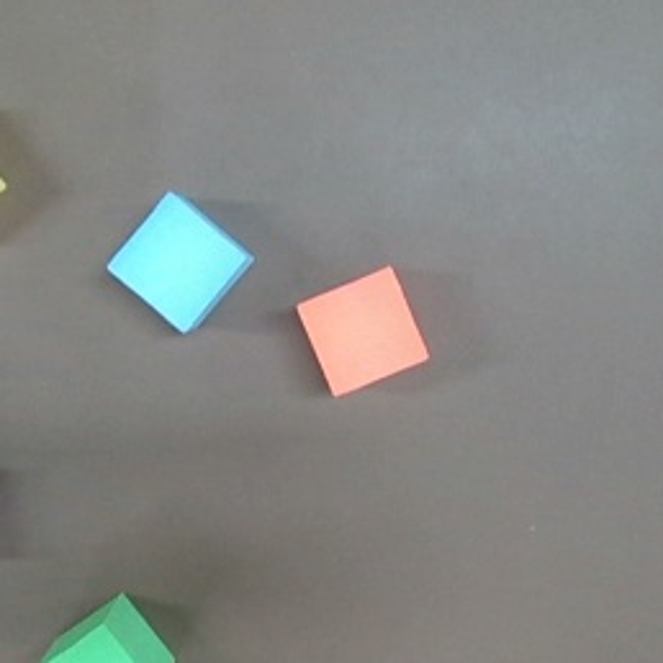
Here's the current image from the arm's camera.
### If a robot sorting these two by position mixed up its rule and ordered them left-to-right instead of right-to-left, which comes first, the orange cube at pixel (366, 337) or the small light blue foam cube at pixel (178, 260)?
The small light blue foam cube.

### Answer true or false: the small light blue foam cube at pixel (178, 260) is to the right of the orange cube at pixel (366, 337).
False.

